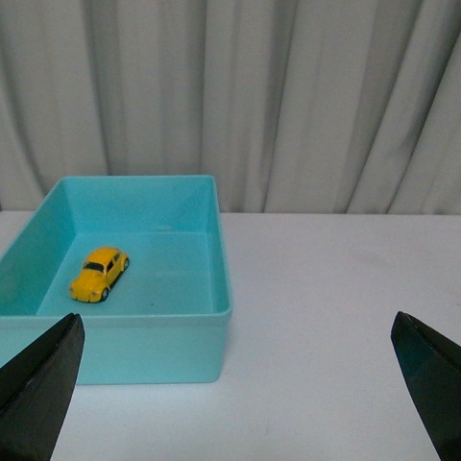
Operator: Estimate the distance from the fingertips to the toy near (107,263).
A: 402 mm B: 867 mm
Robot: A
